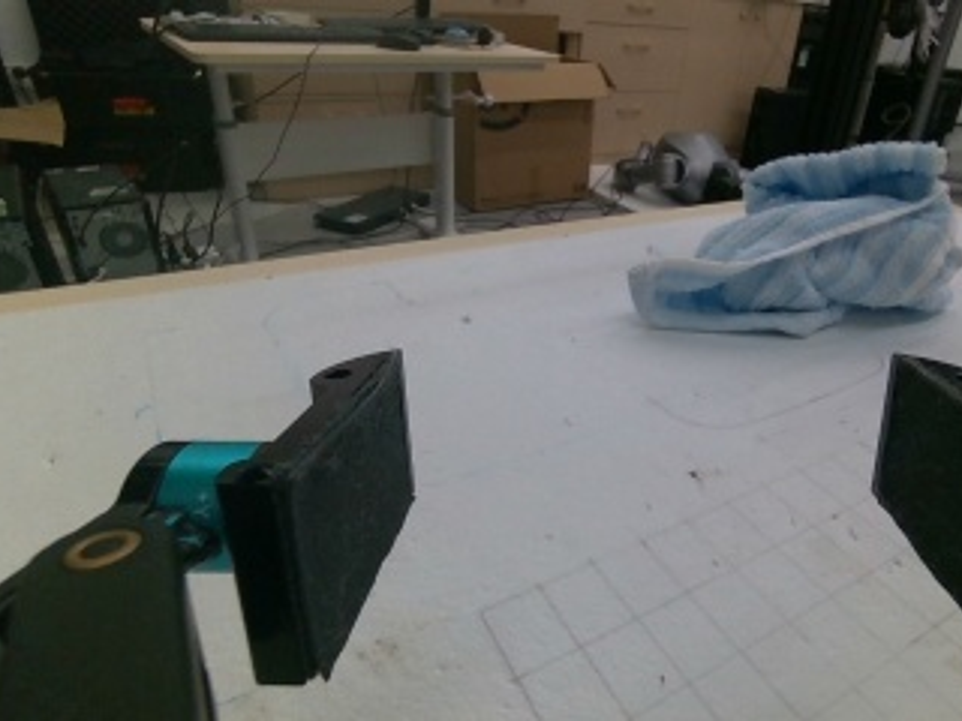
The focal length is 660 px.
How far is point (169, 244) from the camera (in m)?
1.756
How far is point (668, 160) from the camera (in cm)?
249.4
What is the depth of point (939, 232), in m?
0.356
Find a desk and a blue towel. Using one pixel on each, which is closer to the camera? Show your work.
Desk: at (350, 58), depth ≈ 143.8 cm
Blue towel: at (816, 238), depth ≈ 33.9 cm
Comparison: 33.9 < 143.8
Closer to the camera: blue towel
